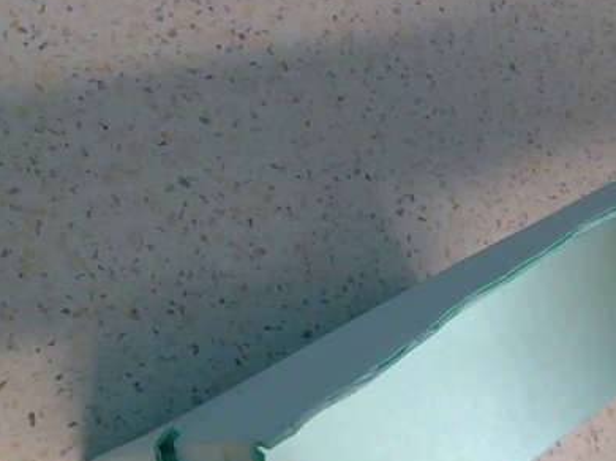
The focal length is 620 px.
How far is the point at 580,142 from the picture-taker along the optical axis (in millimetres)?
341

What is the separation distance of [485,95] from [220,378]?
0.192m

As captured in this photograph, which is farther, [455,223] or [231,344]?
[455,223]

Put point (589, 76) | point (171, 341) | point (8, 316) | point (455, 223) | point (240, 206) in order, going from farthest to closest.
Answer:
point (589, 76) > point (455, 223) > point (240, 206) > point (171, 341) > point (8, 316)

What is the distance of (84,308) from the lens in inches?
7.79

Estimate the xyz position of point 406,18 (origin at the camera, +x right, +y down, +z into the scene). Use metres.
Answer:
(0.045, -0.097, 0.297)

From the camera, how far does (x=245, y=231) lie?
0.233 meters

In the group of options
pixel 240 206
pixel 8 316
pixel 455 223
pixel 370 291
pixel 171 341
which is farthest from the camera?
pixel 455 223

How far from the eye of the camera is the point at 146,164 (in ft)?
0.719

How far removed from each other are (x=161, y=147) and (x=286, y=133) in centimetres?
5.3

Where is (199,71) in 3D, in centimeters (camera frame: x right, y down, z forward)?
(-4.2, -6.0, 23.8)

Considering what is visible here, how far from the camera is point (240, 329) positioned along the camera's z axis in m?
0.225

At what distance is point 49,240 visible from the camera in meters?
0.197

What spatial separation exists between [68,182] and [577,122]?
0.872 ft

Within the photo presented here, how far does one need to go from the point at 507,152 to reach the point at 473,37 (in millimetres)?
59

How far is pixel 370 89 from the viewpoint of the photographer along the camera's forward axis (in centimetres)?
27.8

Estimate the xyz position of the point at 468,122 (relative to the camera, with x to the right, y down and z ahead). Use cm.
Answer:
(7.5, -5.0, 30.3)

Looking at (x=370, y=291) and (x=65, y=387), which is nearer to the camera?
(x=65, y=387)

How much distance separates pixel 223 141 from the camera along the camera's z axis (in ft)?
0.776

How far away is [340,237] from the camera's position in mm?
254

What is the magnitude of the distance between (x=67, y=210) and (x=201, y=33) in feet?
0.292

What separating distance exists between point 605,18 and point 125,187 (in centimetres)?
30.0

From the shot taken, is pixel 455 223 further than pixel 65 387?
Yes
